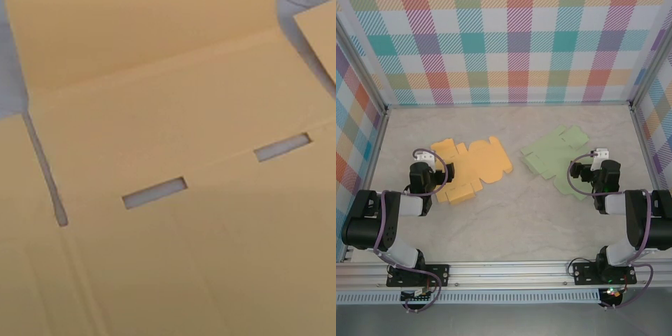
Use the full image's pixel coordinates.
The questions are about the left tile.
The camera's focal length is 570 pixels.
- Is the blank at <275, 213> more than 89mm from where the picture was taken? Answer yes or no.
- yes
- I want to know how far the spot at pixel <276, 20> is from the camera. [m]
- It's 0.211m away.
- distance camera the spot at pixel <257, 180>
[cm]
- Roughly 17.8cm.
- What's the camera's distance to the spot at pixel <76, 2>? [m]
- Looks like 0.173m.
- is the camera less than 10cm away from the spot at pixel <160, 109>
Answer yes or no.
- no
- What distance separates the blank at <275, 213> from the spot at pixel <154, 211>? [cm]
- Best guess: 3.6cm.
